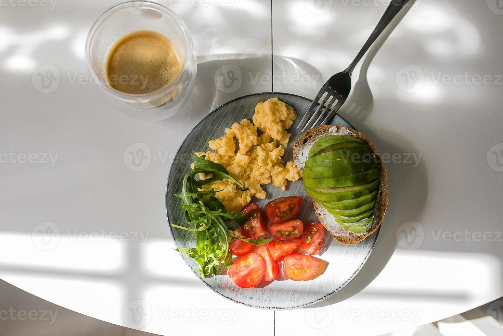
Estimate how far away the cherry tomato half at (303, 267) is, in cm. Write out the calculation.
Opposite edges: (282, 266), (318, 266)
Actual span ≈ 3.4 cm
Apparent span = 318 − 282 = 36 px
Focal length ≈ 640 px
Depth = focal length × actual span ÷ apparent span = 640 × 3.4 ÷ 36 = 60.4 cm
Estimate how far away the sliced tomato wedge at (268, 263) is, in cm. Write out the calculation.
Opposite edges: (263, 245), (273, 280)
Actual span ≈ 3.4 cm
Apparent span = √((273 − 263)² + (280 − 245)²) = 36 px
Depth = focal length × actual span ÷ apparent span = 640 × 3.4 ÷ 36 = 60.4 cm
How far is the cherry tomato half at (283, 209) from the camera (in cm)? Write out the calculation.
Opposite edges: (265, 212), (301, 201)
Actual span ≈ 3.5 cm
Apparent span = √((301 − 265)² + (212 − 201)²) = 38 px
Depth = focal length × actual span ÷ apparent span = 640 × 3.5 ÷ 38 = 58.9 cm
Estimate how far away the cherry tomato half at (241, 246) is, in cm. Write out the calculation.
Opposite edges: (229, 246), (254, 247)
Actual span ≈ 2.4 cm
Apparent span = √((254 − 229)² + (247 − 246)²) = 25 px
Depth = focal length × actual span ÷ apparent span = 640 × 2.4 ÷ 25 = 61.4 cm
